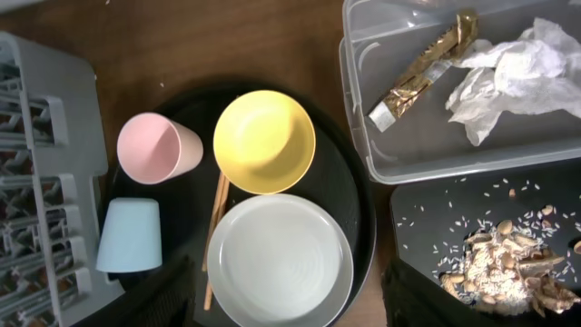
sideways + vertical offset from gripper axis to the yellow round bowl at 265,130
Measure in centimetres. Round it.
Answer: You'd move 3 cm left and 5 cm down.
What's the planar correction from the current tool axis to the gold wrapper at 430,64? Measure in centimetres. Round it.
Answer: Shift 16 cm right and 3 cm up.
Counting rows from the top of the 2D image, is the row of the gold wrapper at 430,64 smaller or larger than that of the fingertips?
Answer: The row number is smaller for the gold wrapper at 430,64.
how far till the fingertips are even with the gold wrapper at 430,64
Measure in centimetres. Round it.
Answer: Estimated 29 cm.
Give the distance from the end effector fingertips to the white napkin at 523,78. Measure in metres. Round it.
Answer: Roughly 0.36 m.
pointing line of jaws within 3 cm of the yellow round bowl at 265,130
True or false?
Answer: False
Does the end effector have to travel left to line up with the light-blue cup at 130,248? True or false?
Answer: True
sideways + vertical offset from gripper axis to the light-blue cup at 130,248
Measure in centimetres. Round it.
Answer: Go 19 cm left and 17 cm down.
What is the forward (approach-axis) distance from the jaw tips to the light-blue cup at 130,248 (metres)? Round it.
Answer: 0.21 m.
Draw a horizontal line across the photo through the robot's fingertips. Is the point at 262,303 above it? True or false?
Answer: False.
